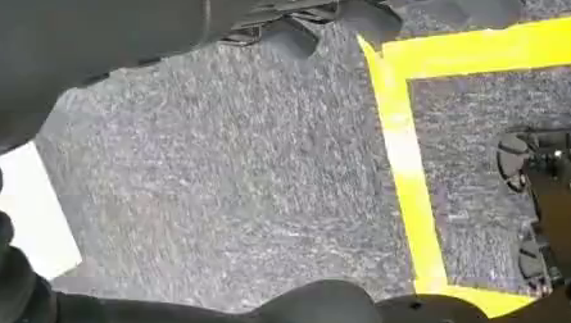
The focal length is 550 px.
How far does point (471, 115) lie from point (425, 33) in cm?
13.9

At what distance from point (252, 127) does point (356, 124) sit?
0.257 meters

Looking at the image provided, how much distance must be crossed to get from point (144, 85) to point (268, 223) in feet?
1.357

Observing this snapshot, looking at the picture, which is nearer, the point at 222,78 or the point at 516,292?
the point at 516,292

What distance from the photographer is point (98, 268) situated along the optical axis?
1.855 meters

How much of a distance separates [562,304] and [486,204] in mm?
475

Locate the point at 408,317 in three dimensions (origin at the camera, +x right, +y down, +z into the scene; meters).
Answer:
(0.076, 0.096, 0.333)

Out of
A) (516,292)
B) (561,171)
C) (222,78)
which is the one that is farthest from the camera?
(222,78)

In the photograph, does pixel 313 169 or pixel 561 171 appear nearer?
pixel 561 171

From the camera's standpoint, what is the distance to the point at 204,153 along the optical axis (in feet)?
4.118

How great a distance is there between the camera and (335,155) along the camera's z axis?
1.003m

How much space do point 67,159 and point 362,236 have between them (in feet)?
3.254

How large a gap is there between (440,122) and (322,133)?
0.244 meters

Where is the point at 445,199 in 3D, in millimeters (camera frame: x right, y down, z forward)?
(262, 62, 878)

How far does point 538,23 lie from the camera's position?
0.671m

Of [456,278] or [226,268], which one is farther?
[226,268]

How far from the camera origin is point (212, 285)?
1463 mm

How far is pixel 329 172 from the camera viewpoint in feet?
3.380

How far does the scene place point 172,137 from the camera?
131.1 cm

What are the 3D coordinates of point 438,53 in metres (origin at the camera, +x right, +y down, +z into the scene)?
(0.223, -0.159, 0.785)

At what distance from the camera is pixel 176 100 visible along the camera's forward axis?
4.079 ft

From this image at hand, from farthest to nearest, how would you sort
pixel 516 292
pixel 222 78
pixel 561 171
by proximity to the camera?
pixel 222 78 → pixel 516 292 → pixel 561 171

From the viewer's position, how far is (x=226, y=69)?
3.610 ft
